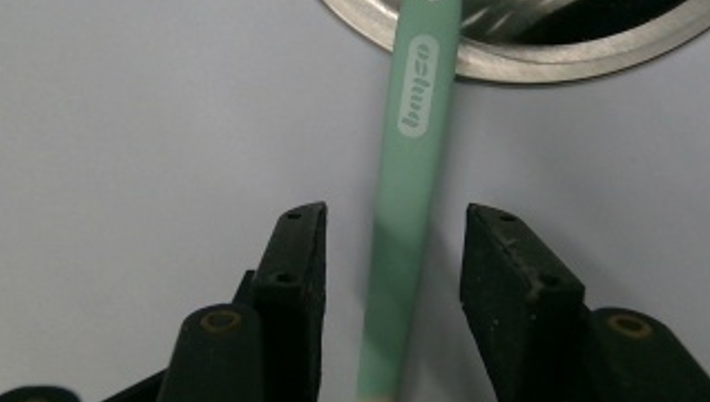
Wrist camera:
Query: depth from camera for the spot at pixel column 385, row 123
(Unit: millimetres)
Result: Close to 118 millimetres.
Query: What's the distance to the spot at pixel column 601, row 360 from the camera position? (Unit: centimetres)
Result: About 6.1 centimetres.
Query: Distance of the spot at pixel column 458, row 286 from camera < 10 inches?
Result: yep
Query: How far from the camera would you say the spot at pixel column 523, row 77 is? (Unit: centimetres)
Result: Maybe 13.0 centimetres.
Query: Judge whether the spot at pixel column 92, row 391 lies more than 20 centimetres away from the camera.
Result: nope
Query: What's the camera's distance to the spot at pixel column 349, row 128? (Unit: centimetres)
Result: About 13.6 centimetres.
